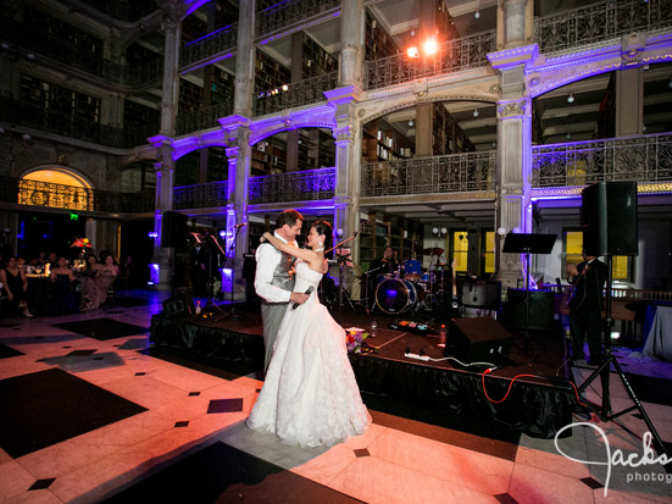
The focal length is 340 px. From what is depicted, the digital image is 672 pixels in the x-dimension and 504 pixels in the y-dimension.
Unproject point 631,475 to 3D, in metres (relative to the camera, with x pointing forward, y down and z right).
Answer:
(2.42, 1.65, 2.18)

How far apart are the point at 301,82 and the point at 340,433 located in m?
10.5

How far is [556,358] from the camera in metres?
4.04

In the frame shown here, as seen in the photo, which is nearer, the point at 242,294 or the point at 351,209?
the point at 351,209

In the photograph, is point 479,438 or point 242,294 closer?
point 479,438

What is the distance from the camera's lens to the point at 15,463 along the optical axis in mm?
2602

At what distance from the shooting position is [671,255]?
924 centimetres

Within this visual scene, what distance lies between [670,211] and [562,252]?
278 centimetres

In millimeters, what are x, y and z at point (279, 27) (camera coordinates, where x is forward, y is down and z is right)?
(11088, -7231, -1789)

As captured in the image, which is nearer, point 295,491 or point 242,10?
point 295,491

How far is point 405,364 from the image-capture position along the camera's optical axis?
3681mm

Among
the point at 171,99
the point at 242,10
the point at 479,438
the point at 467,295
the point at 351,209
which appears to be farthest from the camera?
the point at 171,99

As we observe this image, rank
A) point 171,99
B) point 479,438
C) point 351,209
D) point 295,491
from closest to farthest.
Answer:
point 295,491 < point 479,438 < point 351,209 < point 171,99

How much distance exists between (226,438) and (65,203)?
52.1 ft

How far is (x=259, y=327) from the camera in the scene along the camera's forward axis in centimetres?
548

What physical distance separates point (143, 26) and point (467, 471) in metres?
19.6

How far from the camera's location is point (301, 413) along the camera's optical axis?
2691 millimetres

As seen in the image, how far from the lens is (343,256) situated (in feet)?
19.0

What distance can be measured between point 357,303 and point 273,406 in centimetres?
528

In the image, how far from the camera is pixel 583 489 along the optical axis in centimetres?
224

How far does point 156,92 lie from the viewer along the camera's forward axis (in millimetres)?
15527

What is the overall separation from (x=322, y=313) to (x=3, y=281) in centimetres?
893

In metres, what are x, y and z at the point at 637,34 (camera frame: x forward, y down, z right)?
(6.42, -4.24, 5.89)
